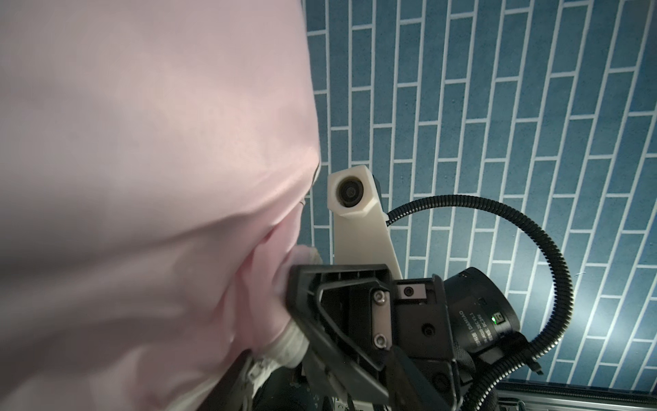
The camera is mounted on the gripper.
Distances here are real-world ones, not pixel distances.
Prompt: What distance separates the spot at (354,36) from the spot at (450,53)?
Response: around 16.6 cm

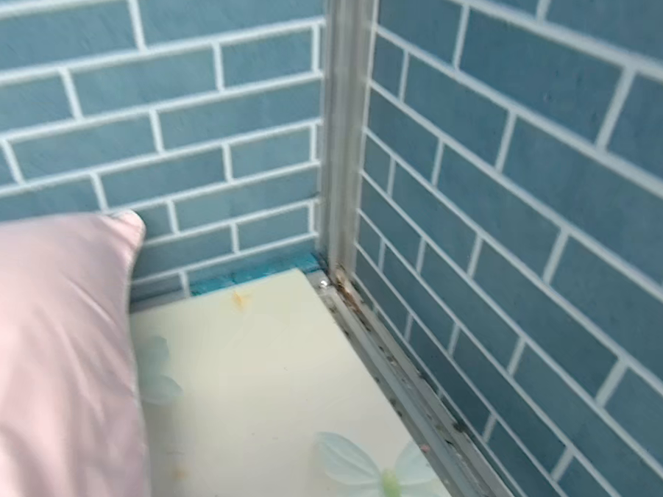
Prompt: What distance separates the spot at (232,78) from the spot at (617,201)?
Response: around 31.3 cm

